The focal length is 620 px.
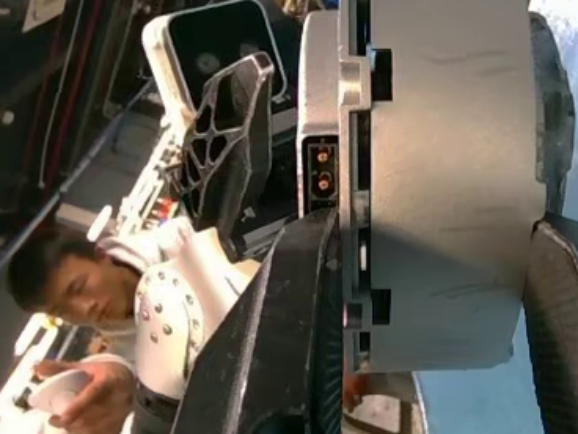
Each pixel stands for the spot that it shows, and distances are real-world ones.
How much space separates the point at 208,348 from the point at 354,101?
0.131ft

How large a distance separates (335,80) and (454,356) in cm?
5.0

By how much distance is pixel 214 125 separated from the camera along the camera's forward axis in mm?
147

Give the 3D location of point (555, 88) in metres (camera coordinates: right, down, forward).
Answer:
(0.044, -0.021, 0.097)

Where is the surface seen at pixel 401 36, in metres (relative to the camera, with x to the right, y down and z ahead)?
(0.017, -0.027, 0.090)

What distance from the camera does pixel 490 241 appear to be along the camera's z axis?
0.287 ft

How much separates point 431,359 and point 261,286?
1.57 inches

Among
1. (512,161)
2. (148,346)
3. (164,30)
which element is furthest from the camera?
(148,346)

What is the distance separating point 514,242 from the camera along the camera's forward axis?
8.7 centimetres

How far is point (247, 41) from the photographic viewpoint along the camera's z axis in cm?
23.9

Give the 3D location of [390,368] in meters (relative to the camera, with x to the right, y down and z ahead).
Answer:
(0.017, 0.025, 0.103)

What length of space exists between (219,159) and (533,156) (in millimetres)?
81

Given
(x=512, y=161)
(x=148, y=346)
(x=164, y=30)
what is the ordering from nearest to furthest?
(x=512, y=161) < (x=164, y=30) < (x=148, y=346)

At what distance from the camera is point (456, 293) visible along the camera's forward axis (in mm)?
92

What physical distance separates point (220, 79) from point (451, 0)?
2.53 inches

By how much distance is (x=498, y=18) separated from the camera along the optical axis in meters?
0.090

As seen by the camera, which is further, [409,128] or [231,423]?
[409,128]

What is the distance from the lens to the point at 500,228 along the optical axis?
87 mm

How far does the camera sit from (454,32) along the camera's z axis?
9.0 centimetres

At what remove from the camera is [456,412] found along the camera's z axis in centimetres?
29.1

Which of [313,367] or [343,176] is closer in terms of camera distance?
[313,367]

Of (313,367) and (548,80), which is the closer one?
(313,367)
